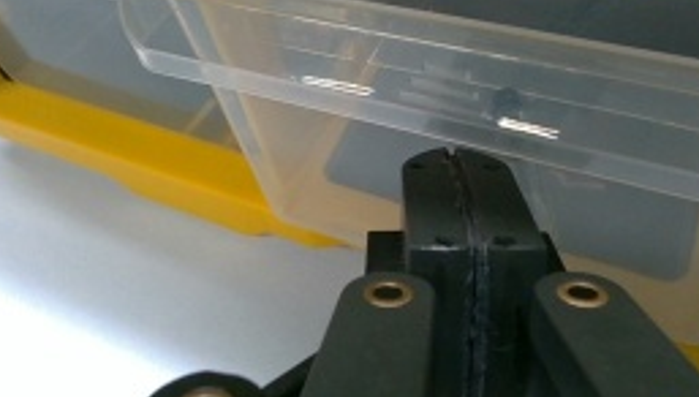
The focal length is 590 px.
Check whether the surface at (390,224) lies at a greater depth than the surface at (499,256). Yes or no? Answer: Yes.
Check whether the surface at (651,365) lies at a greater depth than the surface at (77,183). Yes or no? Answer: No.
Check whether the surface at (529,300) lies at a greater depth than the surface at (686,308). Yes or no? Answer: No.
Calculate the distance from the surface at (515,202) to the surface at (686,308). Tell me briefly. Answer: Around 5.3 cm, point to point.
